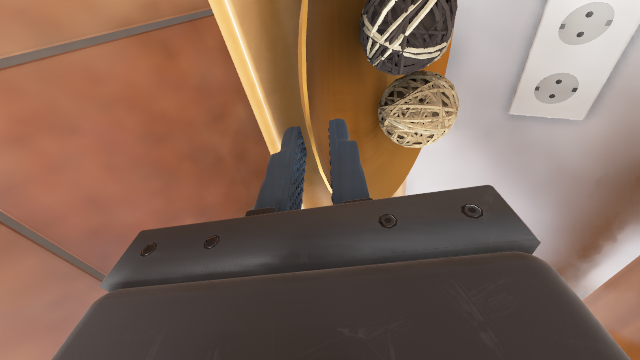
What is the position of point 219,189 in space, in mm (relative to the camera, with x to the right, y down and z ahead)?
(-164, 15, 370)

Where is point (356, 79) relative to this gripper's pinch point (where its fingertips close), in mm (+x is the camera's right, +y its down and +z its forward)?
(39, -73, 81)

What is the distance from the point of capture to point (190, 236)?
0.070 meters

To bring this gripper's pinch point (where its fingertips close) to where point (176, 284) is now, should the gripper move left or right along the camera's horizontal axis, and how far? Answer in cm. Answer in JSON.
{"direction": "left", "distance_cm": 3.5}

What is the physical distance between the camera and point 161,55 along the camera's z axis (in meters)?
0.264

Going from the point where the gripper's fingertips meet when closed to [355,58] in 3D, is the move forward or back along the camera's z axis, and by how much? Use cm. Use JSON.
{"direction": "forward", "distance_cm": 7.0}

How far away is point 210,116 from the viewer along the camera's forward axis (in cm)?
32.7

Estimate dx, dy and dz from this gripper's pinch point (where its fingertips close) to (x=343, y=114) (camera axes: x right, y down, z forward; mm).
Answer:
(26, -38, 80)

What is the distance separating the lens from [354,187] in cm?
9.0

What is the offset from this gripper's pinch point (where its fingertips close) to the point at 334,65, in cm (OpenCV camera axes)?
(1.5, -7.1, 4.9)

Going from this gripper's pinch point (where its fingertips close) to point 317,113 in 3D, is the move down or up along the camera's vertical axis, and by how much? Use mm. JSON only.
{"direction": "up", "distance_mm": 24}

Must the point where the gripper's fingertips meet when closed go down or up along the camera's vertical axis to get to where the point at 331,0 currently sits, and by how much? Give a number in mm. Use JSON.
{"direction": "up", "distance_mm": 103}

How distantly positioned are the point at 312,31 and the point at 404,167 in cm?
22.7

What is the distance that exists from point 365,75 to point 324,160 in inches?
4.58

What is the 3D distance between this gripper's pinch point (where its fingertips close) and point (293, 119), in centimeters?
4.4

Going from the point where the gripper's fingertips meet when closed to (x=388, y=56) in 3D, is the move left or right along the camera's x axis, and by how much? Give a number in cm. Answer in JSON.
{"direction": "right", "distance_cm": 5.9}

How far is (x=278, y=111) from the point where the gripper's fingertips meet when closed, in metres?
0.042

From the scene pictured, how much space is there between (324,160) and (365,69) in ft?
0.390

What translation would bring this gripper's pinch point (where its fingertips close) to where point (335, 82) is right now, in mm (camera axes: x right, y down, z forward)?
(16, -60, 56)

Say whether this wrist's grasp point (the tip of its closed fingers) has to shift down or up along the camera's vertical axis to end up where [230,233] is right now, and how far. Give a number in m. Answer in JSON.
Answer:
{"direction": "down", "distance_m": 0.045}
